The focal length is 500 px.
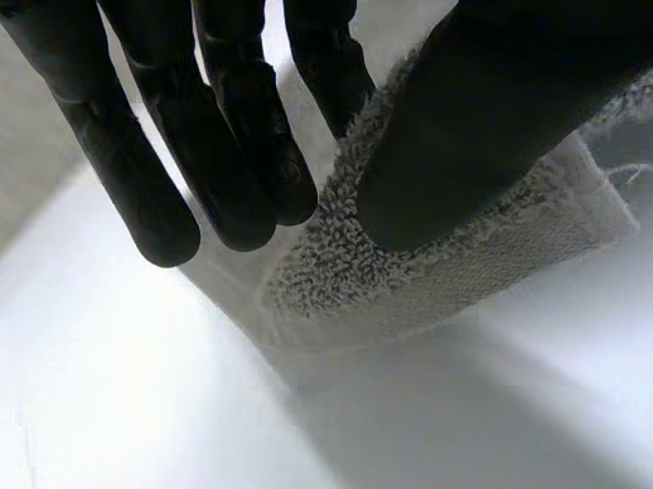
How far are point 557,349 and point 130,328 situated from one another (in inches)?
11.44

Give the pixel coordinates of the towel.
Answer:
[424,275]

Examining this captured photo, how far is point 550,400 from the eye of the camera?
0.653 ft

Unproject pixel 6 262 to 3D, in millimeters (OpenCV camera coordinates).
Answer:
(-426, 24, 632)

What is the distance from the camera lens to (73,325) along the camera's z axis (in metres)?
0.418

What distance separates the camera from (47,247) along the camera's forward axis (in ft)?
1.862

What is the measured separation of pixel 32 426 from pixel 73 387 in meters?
0.049

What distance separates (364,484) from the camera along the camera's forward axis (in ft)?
0.712

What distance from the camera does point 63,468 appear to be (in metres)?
0.322

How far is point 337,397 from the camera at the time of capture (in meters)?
0.246

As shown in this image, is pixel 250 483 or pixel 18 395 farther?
pixel 18 395

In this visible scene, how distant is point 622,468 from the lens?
0.583 ft

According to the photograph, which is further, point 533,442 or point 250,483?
point 250,483

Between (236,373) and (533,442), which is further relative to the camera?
(236,373)

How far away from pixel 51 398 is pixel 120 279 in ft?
0.356

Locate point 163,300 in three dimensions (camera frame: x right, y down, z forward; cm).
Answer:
(-12.2, 4.2, 36.2)

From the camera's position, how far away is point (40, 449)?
0.348 meters
